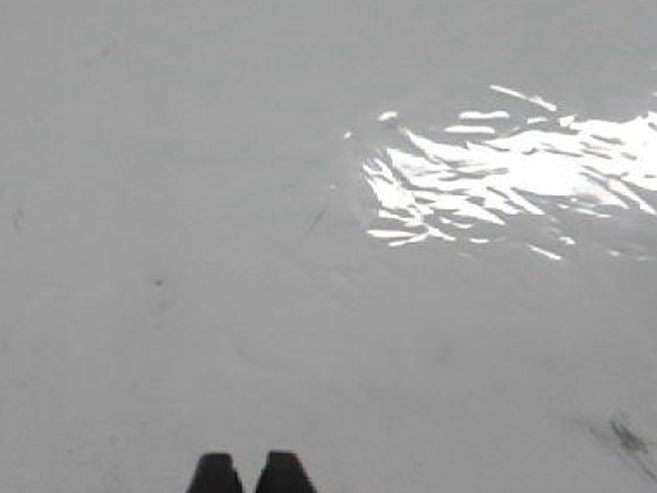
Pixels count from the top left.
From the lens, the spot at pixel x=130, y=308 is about 26.4 cm away.
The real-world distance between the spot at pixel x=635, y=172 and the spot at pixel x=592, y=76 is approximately 3.6 cm.
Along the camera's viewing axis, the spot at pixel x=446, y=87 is 29.3 cm out.
